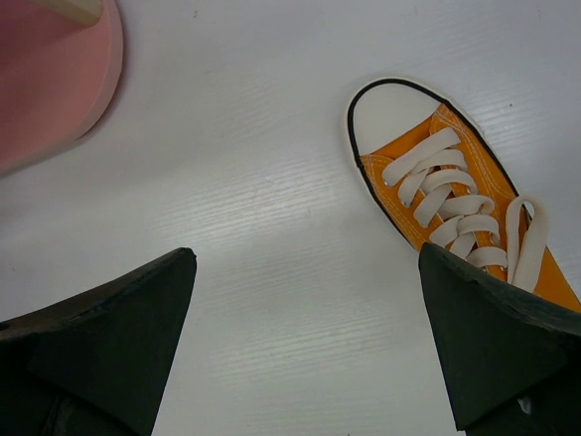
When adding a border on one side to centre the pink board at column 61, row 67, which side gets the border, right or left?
left
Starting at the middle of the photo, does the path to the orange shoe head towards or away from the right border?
towards
